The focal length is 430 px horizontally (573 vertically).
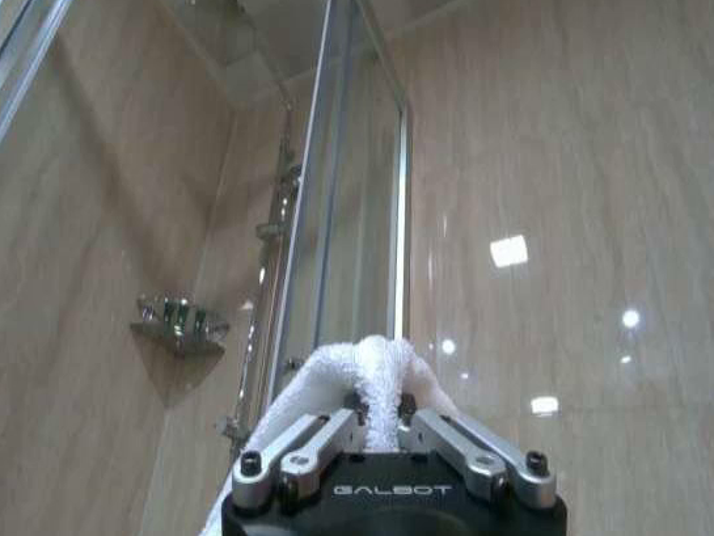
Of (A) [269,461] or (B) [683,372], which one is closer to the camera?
(A) [269,461]

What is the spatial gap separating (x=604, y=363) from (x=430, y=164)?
691mm

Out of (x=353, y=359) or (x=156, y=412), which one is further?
(x=156, y=412)

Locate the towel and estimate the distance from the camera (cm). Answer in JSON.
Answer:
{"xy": [374, 378], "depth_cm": 20.7}

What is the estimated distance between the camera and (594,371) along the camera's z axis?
0.941 meters

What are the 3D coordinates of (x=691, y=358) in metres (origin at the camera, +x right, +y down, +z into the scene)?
(0.693, 0.141, 0.880)

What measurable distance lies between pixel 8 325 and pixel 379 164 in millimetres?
1069

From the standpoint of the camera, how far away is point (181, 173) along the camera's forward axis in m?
1.709

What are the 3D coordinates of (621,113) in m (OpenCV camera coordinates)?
(0.734, -0.322, 1.177)

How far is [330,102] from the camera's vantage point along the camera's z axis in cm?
111.6

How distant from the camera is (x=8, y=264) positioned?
3.709ft

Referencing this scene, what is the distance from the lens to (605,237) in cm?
105.7

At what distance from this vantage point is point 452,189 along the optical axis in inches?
52.04

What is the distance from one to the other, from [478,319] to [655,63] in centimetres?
75.3

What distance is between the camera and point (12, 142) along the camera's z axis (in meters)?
1.186

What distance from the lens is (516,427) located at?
3.161ft

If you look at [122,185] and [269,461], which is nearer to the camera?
[269,461]

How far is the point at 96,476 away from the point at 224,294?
588 millimetres
